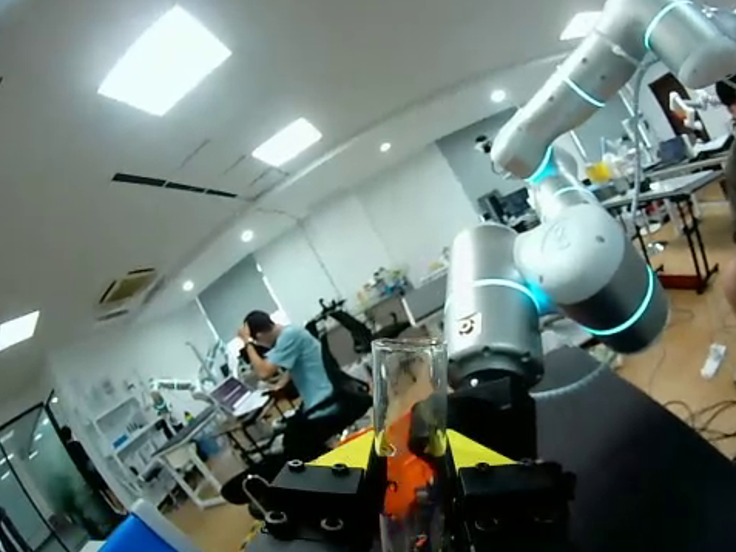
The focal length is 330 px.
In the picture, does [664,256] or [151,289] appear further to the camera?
[151,289]

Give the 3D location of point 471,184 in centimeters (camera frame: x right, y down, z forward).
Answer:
(165.2, -154.1, 506.2)

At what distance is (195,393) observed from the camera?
2338 millimetres

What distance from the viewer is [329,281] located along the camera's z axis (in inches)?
211.14

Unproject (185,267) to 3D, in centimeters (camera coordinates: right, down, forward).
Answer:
(-251.5, -17.8, 403.0)

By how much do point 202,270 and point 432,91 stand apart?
4037mm

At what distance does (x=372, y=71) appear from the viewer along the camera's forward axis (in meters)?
2.488

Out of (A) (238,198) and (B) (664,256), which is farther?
(A) (238,198)

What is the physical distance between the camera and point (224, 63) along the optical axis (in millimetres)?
1549

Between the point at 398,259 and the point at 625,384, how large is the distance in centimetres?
486.6

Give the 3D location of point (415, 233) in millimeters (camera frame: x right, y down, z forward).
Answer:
(753, -683, 5178)

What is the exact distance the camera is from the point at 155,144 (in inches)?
70.69

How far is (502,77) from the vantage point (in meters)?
3.397

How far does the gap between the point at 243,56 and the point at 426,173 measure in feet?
12.949

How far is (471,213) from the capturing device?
5.090 metres

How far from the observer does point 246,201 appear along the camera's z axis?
375.4 cm

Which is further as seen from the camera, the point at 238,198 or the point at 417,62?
the point at 238,198

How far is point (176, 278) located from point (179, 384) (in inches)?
89.59

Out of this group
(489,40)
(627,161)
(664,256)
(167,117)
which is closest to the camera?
(167,117)

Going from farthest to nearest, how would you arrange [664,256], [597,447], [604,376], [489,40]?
1. [489,40]
2. [664,256]
3. [604,376]
4. [597,447]

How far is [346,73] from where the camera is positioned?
2341mm

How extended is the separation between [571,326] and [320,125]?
288.2 centimetres

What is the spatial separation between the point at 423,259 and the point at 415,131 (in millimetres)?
2014
